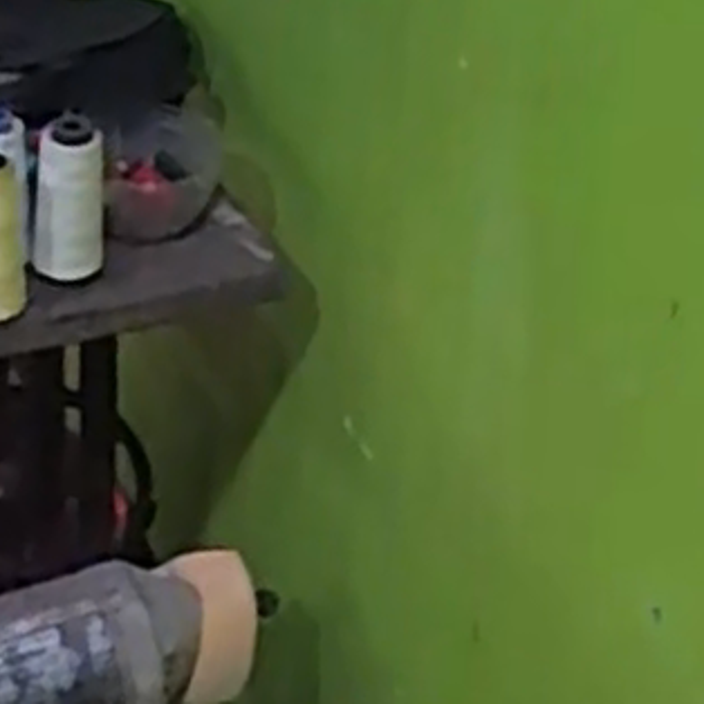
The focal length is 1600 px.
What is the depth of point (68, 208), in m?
1.09
